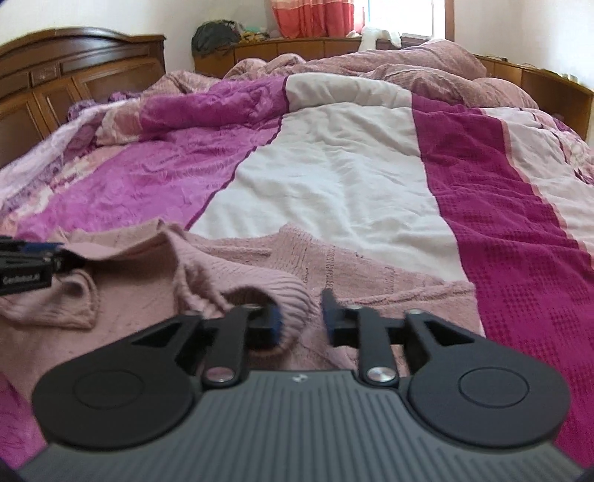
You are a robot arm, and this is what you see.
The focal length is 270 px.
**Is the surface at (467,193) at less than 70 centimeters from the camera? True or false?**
True

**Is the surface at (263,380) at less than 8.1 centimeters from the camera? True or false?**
True

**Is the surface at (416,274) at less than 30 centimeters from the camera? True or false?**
True

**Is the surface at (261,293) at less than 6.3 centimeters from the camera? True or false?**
False

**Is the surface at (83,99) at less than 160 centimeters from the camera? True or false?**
True

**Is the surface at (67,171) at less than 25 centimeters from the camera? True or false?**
False

